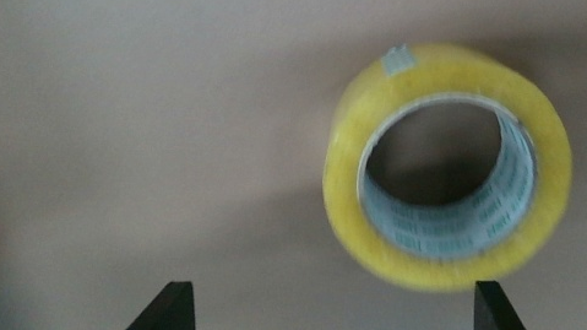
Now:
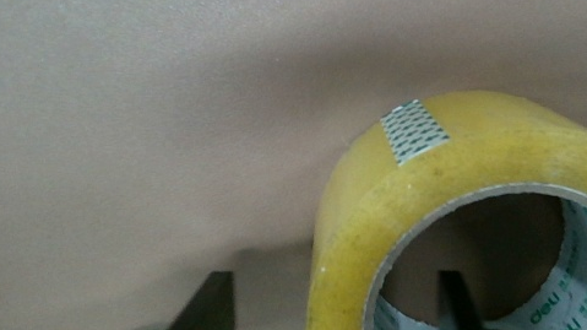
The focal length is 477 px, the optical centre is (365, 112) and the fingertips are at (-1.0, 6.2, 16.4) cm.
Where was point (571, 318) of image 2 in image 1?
[496, 199]
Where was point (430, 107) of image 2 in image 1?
[411, 47]
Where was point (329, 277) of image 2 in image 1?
[339, 143]
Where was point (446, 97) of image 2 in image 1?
[423, 44]
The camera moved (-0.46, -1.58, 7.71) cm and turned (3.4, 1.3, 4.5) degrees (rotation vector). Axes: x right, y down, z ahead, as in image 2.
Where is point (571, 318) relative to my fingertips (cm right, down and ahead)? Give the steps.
In image 1: (496, 199)
Lens distortion: small
Corrected for the turn = (496, 199) rotated by (-3.4, -1.3, -4.5) degrees = (493, 218)
Shift in y = 218 − 318 = -100 px
Pixels from centre = 218 − 112 = 106 px
Depth = (focal length × move down − pixels from centre × move ahead) ÷ shift = (477 × (-1.58) − 106 × 7.71) ÷ (-100) = (-753.66 − 817.26) ÷ (-100) = -1570.92 ÷ (-100) = 15.7 cm
Right of the camera ≈ 6.9 cm
Down from the camera ≈ 6.9 cm
Offset = (right, down, depth) − fingertips = (6.9, 6.9, 15.7) − (-1.0, 6.2, 16.4) = (7.9, 0.7, -0.7) cm
If I closed now, would that point be between the fingertips? no
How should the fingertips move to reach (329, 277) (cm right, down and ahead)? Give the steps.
In image 1: (339, 143)
Lens distortion: small
Corrected for the turn = (339, 143) rotated by (-3.4, -1.3, -4.5) degrees = (332, 174)
Shift in y = 174 − 277 = -103 px
Pixels from centre = 174 − 112 = 62 px
Depth = (focal length × move down − pixels from centre × move ahead) ÷ shift = (477 × (-1.58) − 62 × 7.71) ÷ (-103) = (-753.66 − 478.02) ÷ (-103) = -1231.68 ÷ (-103) = 12.0 cm
Right of the camera = (x − centre x) × depth ÷ focal length = (329 − 365) × 12.0 ÷ 477 = -0.9 cm
Down from the camera = (y − centre y) × depth ÷ focal length = (277 − 112) × 12.0 ÷ 477 = 4.2 cm
Offset = (right, down, depth) − fingertips = (-0.9, 4.2, 12.0) − (-1.0, 6.2, 16.4) = (0.1, -2.0, -4.4) cm
If I closed now, would that point be between the fingertips? no
